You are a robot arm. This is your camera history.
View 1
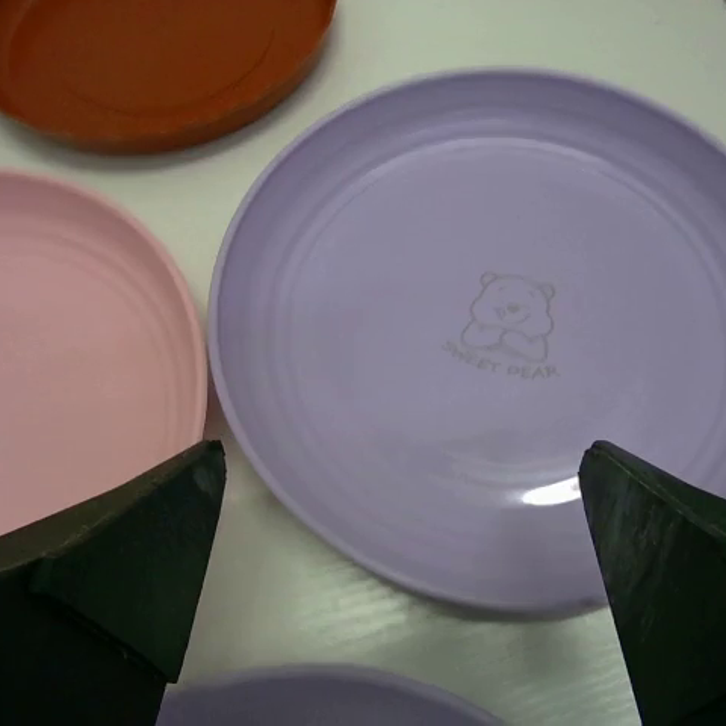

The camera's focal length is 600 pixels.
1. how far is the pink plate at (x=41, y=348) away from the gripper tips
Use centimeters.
14.7 cm
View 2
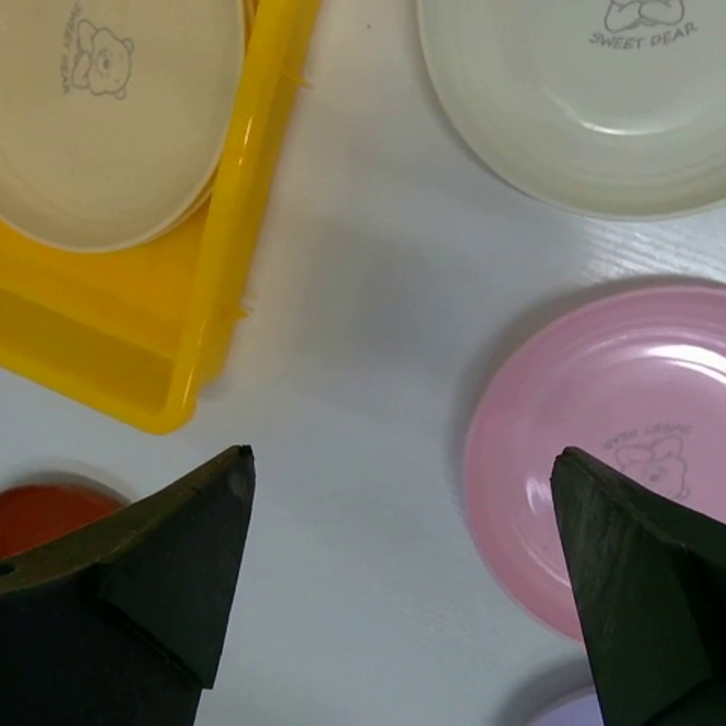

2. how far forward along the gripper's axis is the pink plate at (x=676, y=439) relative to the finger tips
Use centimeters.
9.0 cm
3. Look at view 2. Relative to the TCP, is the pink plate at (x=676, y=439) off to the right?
yes
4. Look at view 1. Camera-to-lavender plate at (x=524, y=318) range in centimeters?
21.5 cm
